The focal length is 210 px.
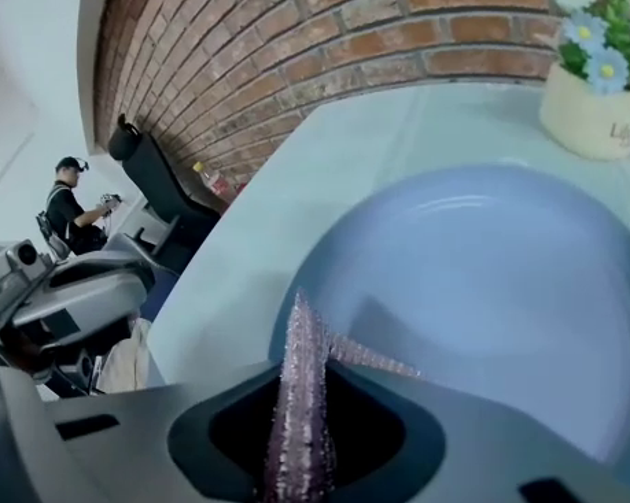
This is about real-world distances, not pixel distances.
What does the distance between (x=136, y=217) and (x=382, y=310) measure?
1.99 meters

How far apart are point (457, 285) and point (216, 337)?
0.21 m

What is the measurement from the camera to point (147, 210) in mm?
1455

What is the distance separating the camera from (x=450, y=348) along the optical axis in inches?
3.96

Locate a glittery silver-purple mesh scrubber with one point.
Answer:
(297, 429)

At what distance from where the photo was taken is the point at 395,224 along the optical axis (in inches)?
5.97

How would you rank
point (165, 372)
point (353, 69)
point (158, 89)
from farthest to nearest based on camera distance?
point (158, 89) → point (353, 69) → point (165, 372)

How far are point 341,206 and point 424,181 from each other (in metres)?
0.09

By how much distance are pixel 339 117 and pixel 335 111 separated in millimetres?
42

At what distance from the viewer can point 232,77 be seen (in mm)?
460

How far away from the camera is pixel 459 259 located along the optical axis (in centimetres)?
12.4

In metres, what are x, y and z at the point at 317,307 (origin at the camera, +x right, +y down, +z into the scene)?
(0.002, 0.039, 0.141)

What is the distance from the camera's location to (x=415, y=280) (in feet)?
0.43

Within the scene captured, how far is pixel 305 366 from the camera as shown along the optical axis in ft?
0.28

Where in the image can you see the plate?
(514, 287)

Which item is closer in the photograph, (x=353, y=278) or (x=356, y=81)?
(x=353, y=278)

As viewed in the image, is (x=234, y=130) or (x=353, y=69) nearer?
(x=353, y=69)

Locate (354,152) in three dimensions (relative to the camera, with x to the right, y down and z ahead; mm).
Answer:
(52, -130, 260)

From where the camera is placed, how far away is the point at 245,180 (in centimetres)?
89.3
